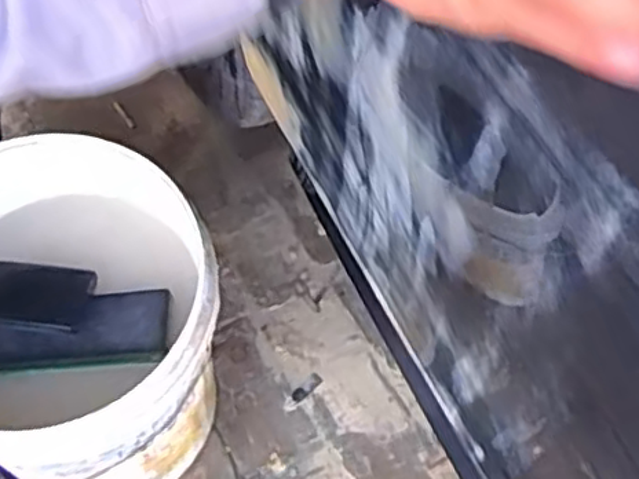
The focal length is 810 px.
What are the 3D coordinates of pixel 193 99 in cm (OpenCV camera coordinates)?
(-19.7, -21.9, 127.1)

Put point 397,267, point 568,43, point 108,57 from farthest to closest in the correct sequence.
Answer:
point 397,267, point 108,57, point 568,43

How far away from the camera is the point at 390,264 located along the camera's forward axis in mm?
620

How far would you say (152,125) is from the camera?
1257 millimetres

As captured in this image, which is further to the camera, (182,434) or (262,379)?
(262,379)

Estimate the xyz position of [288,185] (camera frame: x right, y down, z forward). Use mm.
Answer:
(-46, -80, 1198)

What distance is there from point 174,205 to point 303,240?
14.91 inches

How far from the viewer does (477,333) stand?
1.644 feet

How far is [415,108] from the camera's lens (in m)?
0.431

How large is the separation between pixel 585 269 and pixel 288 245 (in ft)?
2.671

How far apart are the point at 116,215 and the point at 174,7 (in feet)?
2.618

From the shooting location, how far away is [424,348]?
2.020ft

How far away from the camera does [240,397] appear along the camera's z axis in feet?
3.410

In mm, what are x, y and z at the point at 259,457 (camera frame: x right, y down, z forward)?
(-74, 268, 1000)

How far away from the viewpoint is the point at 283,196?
1.193 m

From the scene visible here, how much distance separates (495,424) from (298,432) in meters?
0.504

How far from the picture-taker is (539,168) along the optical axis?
1.134 feet

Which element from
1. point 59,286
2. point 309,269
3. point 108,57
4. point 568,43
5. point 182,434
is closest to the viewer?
point 568,43

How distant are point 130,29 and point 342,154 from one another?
1.014 ft

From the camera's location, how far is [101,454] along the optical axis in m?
0.757

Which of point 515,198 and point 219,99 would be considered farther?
point 219,99

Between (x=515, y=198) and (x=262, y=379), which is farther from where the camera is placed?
(x=262, y=379)

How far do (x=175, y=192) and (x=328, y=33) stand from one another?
0.326 metres
